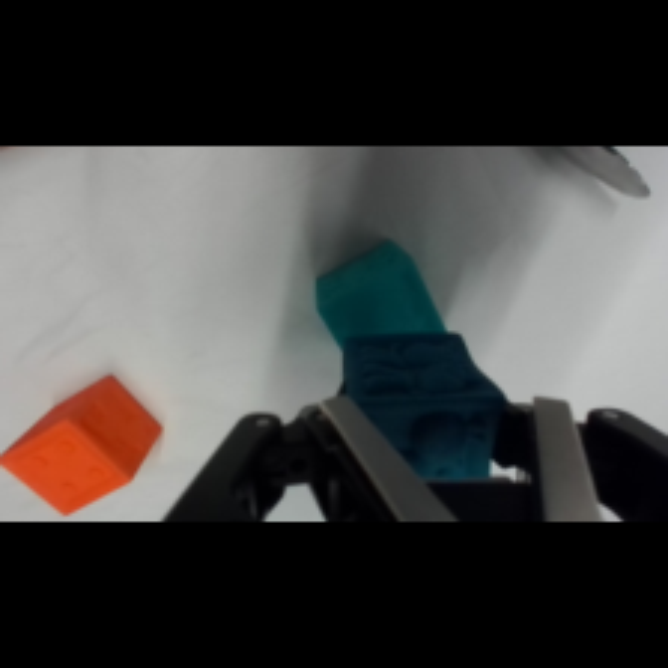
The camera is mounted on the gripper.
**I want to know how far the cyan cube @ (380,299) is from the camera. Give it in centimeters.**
18.2 centimeters.

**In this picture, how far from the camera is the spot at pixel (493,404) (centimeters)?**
12.2 centimeters.

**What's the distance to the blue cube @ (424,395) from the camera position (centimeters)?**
12.4 centimeters.

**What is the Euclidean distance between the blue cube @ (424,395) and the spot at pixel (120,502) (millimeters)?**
283 millimeters.

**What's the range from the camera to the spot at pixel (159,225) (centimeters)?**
21.1 centimeters.

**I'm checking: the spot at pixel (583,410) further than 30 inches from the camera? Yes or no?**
No.

